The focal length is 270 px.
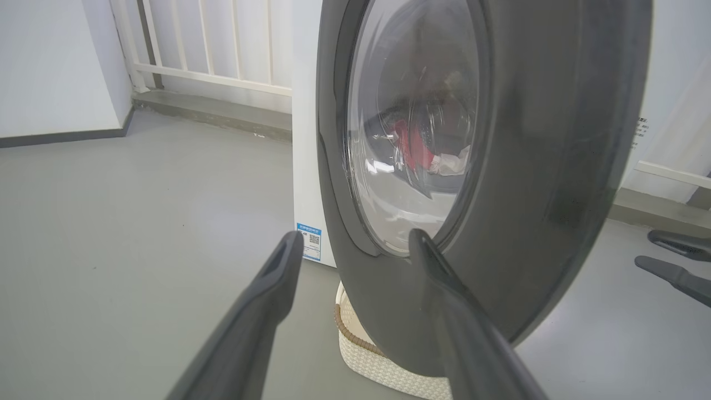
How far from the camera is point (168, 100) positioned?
1532mm

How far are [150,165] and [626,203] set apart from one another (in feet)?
6.828

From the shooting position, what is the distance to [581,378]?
565mm

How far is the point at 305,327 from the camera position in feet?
1.971

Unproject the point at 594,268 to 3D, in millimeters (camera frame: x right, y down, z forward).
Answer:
(794, 178, 879)

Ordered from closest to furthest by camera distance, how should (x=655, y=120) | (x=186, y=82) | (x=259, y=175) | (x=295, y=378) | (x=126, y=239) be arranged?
(x=655, y=120)
(x=295, y=378)
(x=126, y=239)
(x=259, y=175)
(x=186, y=82)

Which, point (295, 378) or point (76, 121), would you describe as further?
point (76, 121)

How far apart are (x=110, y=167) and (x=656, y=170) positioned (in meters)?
2.414

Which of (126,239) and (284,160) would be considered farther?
(284,160)

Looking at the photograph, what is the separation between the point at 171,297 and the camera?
2.054 ft

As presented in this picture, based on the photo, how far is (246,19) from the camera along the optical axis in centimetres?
123.2

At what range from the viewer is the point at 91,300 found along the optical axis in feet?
1.940

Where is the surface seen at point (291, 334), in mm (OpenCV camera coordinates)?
(-137, 258, 582)

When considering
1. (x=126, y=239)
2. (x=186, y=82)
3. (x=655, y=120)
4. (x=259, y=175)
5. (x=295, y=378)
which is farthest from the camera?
(x=186, y=82)

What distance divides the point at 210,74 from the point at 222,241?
3.710 ft

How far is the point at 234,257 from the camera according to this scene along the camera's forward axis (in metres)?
0.748

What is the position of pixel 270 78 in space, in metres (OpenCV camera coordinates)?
(-0.430, -0.686, 1.353)

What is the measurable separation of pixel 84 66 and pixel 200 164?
2.262 ft

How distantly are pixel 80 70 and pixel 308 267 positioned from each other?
1.396m

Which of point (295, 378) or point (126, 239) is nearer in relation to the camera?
point (295, 378)

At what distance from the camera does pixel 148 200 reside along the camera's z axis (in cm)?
92.1

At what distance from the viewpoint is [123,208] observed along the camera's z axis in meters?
0.877

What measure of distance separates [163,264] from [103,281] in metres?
0.130
